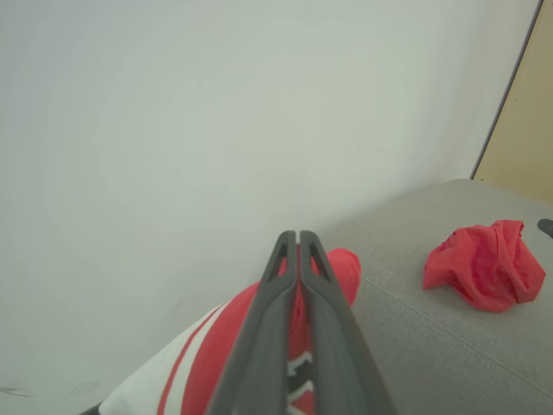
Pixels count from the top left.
By my estimate, the spot at pixel (116,319) is 0.46m from the camera.
From the lens, the seat located at (453,346) is about 0.35m away.
Straight-line distance, the seat located at (453,346) to the spot at pixel (526,349): 0.09m.
The estimated depth of the spot at pixel (175,109) from the camera is 0.38m.
The spot at pixel (2,318) is at a depth of 0.35m.
The distance between the lens and the spot at pixel (489,322) is 0.35m.
